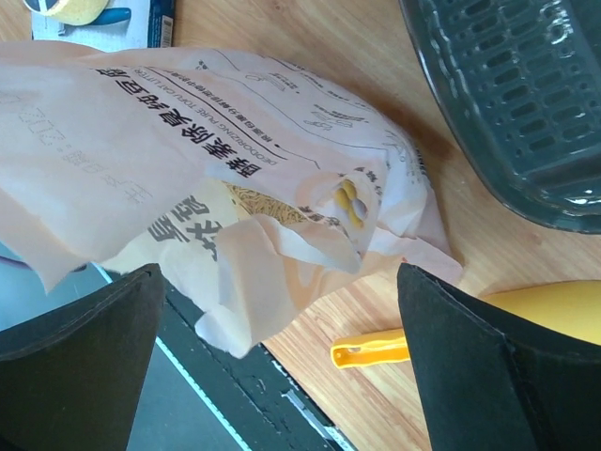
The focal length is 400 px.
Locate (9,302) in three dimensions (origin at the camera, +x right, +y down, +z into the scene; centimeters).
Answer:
(-50.2, 13.2, 66.6)

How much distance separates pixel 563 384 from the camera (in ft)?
0.204

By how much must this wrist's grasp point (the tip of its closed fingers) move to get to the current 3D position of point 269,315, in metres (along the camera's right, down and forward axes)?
(0.000, 0.021, 0.024)

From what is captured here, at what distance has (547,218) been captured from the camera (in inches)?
9.07

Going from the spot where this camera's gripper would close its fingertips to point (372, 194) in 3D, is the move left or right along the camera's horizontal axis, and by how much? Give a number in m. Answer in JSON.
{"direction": "right", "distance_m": 0.050}

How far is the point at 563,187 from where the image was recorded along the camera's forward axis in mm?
210

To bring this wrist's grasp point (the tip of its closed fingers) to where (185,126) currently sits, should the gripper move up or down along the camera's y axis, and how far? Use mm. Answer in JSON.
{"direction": "up", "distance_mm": 59}

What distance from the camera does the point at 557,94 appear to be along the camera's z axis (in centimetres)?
21.0

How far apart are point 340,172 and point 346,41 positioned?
17.9 centimetres

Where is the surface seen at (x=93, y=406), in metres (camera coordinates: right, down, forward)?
(-0.049, 0.043, 0.092)

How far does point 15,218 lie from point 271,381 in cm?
36.3

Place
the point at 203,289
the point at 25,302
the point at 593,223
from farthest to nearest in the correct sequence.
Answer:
the point at 25,302 → the point at 593,223 → the point at 203,289

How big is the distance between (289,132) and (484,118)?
11.0cm

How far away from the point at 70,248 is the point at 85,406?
4.9 cm

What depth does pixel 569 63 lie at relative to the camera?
0.206 metres

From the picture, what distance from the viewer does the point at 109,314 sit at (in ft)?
0.329

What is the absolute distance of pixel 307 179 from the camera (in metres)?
0.178

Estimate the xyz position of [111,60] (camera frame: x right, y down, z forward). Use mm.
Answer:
(-93, -81, 193)

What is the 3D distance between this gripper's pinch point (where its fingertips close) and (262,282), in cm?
1.8

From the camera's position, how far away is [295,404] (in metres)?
0.426

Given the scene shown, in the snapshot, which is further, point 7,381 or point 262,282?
point 262,282

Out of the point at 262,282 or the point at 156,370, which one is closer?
the point at 262,282

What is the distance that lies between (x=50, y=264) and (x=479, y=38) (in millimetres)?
228

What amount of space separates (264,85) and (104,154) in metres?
0.111

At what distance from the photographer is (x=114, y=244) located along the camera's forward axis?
122 mm

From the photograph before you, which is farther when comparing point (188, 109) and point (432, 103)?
point (432, 103)

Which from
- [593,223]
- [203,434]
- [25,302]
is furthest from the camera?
[25,302]
